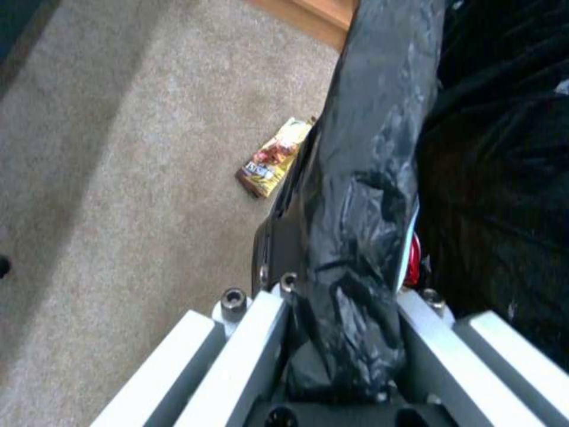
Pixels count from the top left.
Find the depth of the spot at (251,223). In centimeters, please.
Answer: 54.7
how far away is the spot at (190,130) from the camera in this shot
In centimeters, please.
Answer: 56.2
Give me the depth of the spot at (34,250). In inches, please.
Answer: 16.5
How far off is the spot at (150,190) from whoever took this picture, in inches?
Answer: 19.7
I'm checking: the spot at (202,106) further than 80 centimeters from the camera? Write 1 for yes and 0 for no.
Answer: 0
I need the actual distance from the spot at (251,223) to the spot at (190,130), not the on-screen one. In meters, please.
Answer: 0.181
